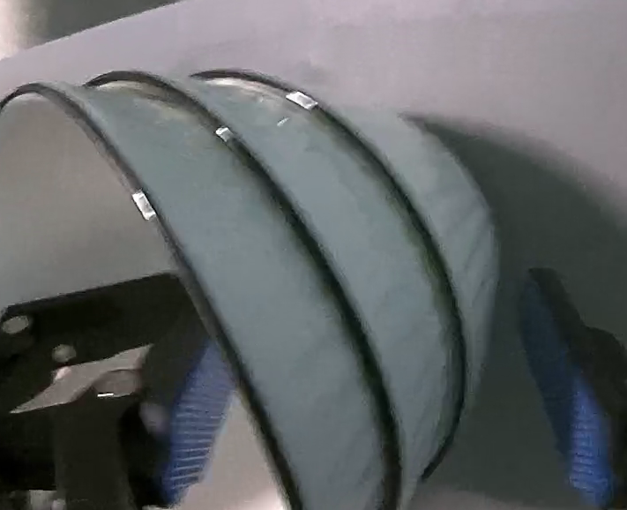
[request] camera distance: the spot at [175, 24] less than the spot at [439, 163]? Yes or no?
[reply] no
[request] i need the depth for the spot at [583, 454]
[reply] 8.0 cm
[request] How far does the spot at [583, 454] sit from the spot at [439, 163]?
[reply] 6.9 cm
